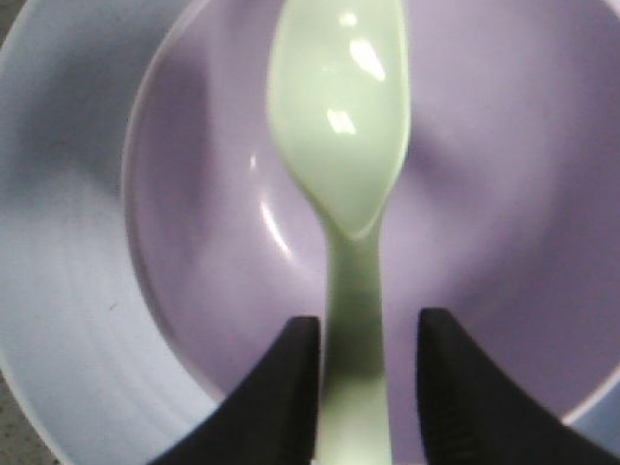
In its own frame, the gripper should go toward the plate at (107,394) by 81 mm left and 51 mm down.
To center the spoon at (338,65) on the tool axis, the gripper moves 6 mm left and 53 mm up.
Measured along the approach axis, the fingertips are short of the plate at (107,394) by 50 mm.
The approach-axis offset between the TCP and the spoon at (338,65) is 32 mm.
